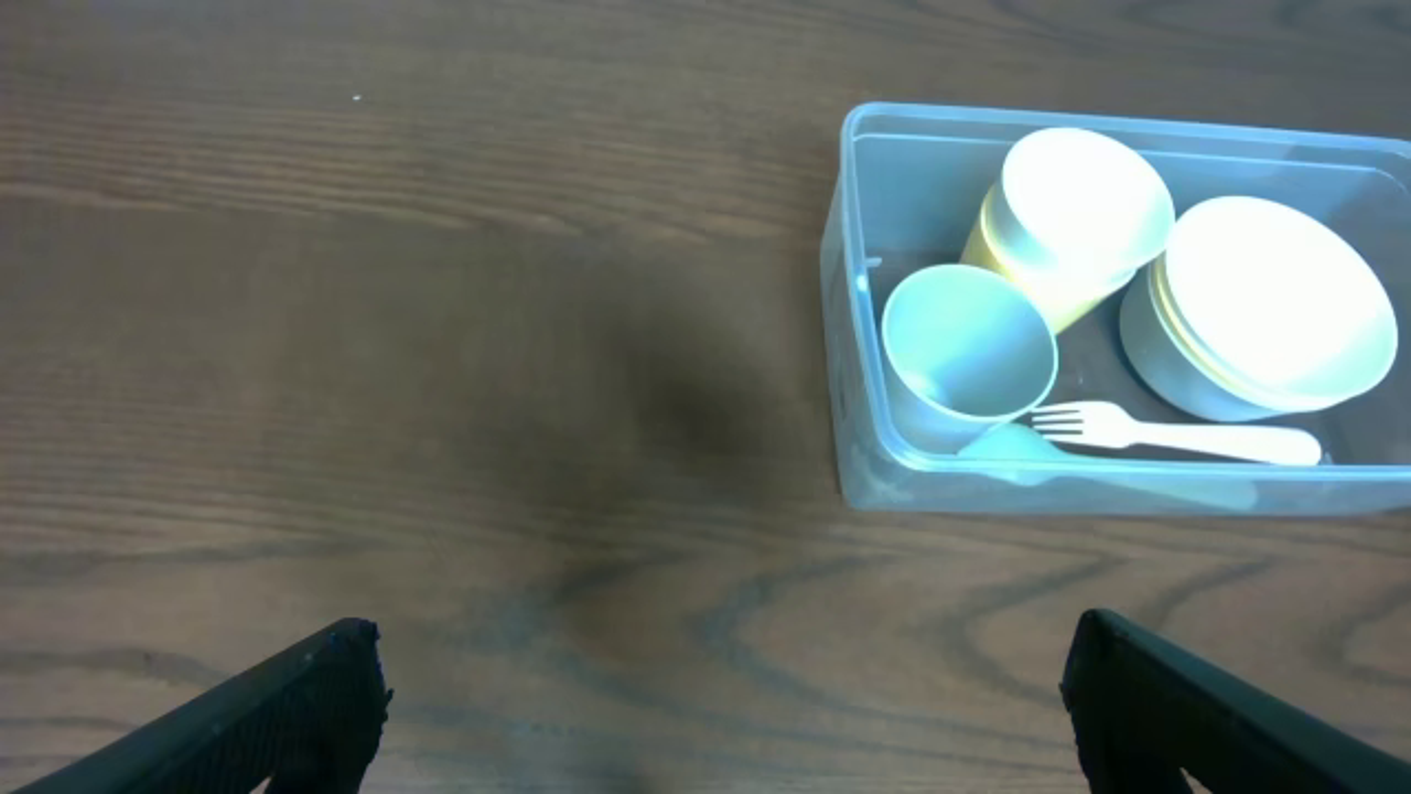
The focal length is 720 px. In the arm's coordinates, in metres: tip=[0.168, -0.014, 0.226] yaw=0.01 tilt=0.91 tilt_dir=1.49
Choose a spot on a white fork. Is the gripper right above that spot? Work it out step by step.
White fork: pixel (1094, 422)
Spot straight below the gripper: (644, 716)
Offset right in the image ≈ 0.228 m
Offset up in the image ≈ 0.142 m
Image right, in the arm's axes = (cos(yaw), sin(yaw)) = (cos(0.01), sin(0.01)) = (1.000, 0.010)
Image up, in the arm's axes = (-sin(yaw), cos(yaw)) = (-0.010, 1.000)
Move = offset right × image right + offset up × image up = 0.228 × (1.000, 0.010) + 0.142 × (-0.010, 1.000) = (0.227, 0.144) m
Target = tip + move = (0.168, -0.014) + (0.227, 0.144) = (0.395, 0.130) m
Length of the move = √(0.227² + 0.144²) = 0.269 m
Lined up (within 0.02 m)? 0.269 ≥ 0.02, so no
